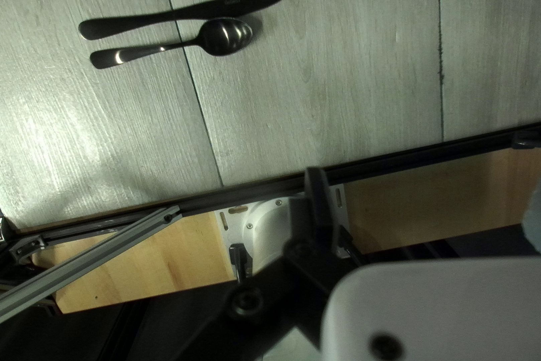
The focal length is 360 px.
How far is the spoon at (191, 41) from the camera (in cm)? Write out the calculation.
True size ≈ 19.5 cm
Edge pixels: (90, 57), (252, 32)
Size in the image = √((252 - 90)² + (57 - 32)²) = 164 px
Distance = focal length · true size / size in the image = 360 · 19.5 / 164 = 42.8 cm
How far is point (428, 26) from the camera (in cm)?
42.2
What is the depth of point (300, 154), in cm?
48.1
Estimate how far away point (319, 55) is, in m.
0.432
